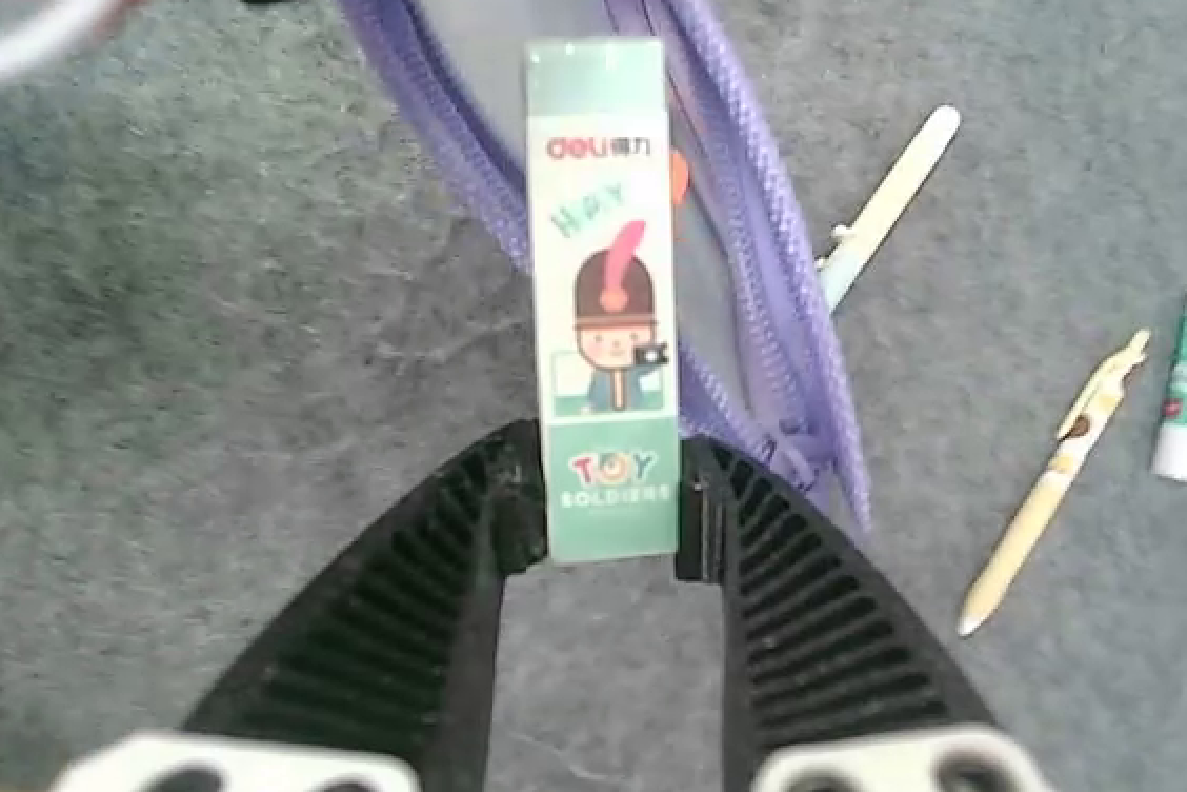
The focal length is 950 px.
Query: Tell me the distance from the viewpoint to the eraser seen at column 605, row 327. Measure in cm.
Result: The depth is 12.6 centimeters.
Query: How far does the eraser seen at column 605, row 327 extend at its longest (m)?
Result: Best guess, 0.068 meters.
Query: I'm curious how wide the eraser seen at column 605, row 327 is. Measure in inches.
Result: Just about 0.7 inches.
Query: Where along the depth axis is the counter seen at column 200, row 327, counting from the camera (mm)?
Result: Close to 281 millimeters.
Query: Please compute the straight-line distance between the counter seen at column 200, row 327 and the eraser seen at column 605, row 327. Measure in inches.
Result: That's roughly 7.9 inches.
